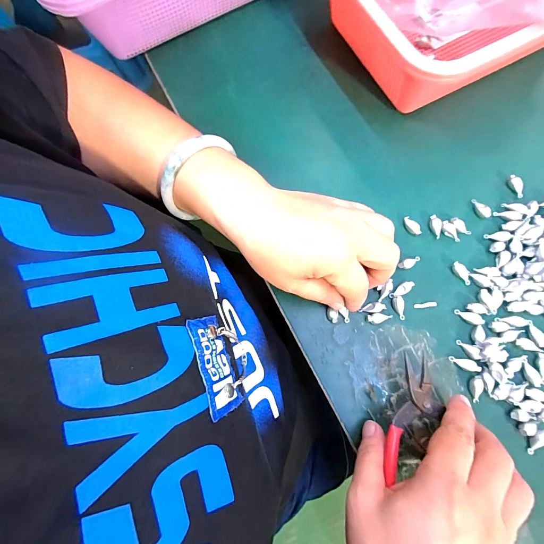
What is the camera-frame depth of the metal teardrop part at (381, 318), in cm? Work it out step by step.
Opposite edges: (367, 319), (391, 316)
Real span across the view ≈ 2.0 cm
Span in the image = √((391 − 367)² + (319 − 316)²) = 24 px
Focal length ≈ 300 px
Depth = focal length × real span ÷ span in the image = 300 × 2.0 ÷ 24 = 25.0 cm
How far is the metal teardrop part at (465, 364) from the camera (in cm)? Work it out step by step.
Opposite edges: (450, 360), (481, 366)
Real span across the view ≈ 2.5 cm
Span in the image = √((481 − 450)² + (366 − 360)²) = 32 px
Depth = focal length × real span ÷ span in the image = 300 × 2.5 ÷ 32 = 23.4 cm
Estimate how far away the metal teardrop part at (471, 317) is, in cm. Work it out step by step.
Opposite edges: (455, 314), (484, 320)
Real span across the view ≈ 2.4 cm
Span in the image = √((484 − 455)² + (320 − 314)²) = 30 px
Depth = focal length × real span ÷ span in the image = 300 × 2.4 ÷ 30 = 24.0 cm
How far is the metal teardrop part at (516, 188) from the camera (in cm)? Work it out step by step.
Opposite edges: (508, 177), (522, 196)
Real span across the view ≈ 2.1 cm
Span in the image = √((522 − 508)² + (196 − 177)²) = 24 px
Depth = focal length × real span ÷ span in the image = 300 × 2.1 ÷ 24 = 26.2 cm
